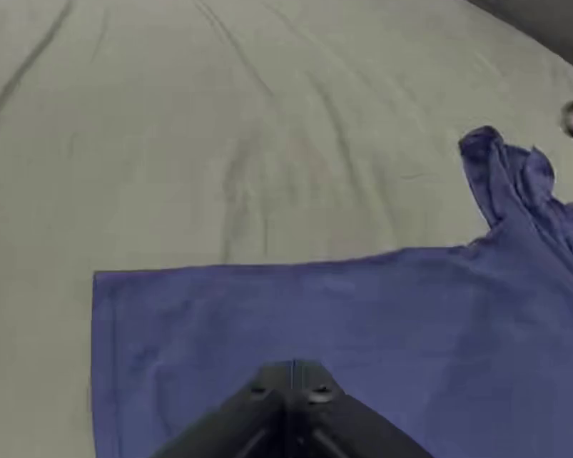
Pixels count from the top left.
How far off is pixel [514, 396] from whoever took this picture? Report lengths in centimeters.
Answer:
26
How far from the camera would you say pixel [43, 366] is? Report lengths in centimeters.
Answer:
24
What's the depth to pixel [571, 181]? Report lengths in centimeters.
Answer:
47
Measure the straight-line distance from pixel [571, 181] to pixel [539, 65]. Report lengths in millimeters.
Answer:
502
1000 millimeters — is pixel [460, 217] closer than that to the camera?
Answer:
Yes
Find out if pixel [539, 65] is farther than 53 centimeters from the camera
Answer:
Yes
